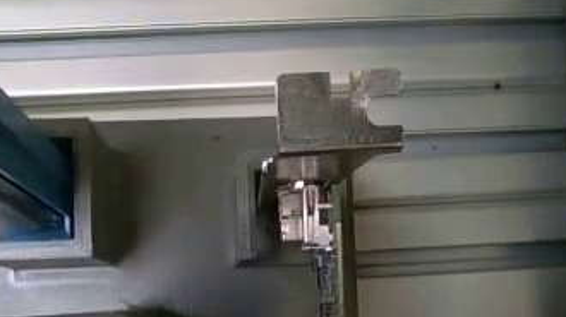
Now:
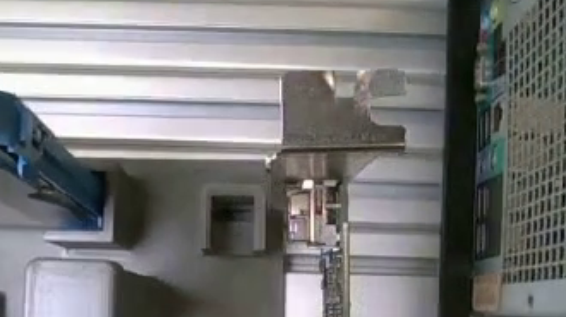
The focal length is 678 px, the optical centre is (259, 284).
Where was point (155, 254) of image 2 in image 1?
[159, 269]
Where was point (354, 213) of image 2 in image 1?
[446, 181]
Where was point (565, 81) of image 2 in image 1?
out of view
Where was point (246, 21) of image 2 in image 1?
out of view
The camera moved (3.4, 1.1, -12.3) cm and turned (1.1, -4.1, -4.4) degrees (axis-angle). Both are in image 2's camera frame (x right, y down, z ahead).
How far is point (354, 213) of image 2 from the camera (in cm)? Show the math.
Match in image 1: (446, 181)
Lens distortion: small
Without the rotation = (446, 181) rotated by (-1.1, 4.1, 4.4) degrees = (506, 209)
Disparity in x = 506 - 354 = 152 px
Pixels from centre = 506 - 259 = 247 px
Depth = (focal length × move right - pixels from centre × move ahead) / disparity = (678 × 3.4 - 247 × (-12.3)) / 152 = (2305.2 - (-3038.1)) / 152 = 5343.3 / 152 = 35.2 cm
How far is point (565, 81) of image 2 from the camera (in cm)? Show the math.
Match in image 1: out of view, so can't triangulate
Depth by eye ≈ 23.6 cm
